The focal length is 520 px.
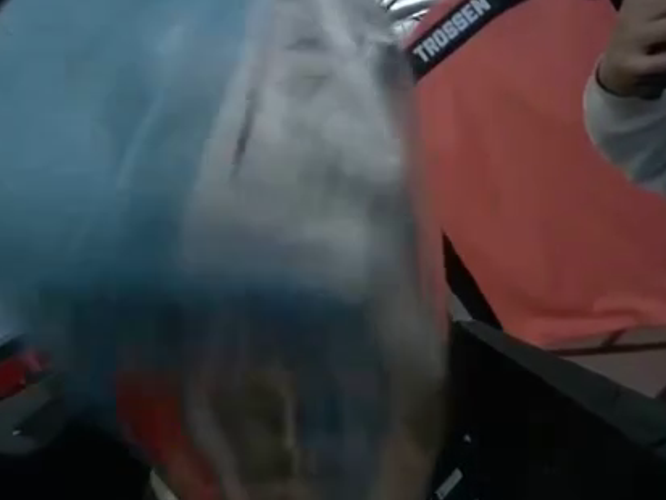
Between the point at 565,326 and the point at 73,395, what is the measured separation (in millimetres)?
2904

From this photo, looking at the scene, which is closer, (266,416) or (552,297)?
(266,416)

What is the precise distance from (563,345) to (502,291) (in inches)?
15.46

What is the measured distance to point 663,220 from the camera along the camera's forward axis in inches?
92.63

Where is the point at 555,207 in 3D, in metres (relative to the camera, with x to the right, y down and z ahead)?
(1.028, -0.200, 2.564)

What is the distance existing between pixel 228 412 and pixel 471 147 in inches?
106.19

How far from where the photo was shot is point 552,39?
2.260 meters

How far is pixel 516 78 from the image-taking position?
239.0 cm

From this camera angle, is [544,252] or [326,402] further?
[544,252]

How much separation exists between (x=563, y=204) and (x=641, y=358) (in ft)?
2.414

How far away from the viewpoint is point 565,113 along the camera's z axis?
7.726 feet

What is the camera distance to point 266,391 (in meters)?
0.071

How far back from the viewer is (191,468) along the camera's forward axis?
0.234 ft

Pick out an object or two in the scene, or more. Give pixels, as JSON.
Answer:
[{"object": "packet", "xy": [237, 234]}]

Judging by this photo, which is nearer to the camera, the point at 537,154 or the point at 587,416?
the point at 587,416

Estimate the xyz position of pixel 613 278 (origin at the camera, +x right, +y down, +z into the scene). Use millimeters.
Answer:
(1277, 130, 2544)

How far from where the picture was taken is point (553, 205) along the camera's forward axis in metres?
2.564

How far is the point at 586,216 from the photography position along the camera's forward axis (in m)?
2.510
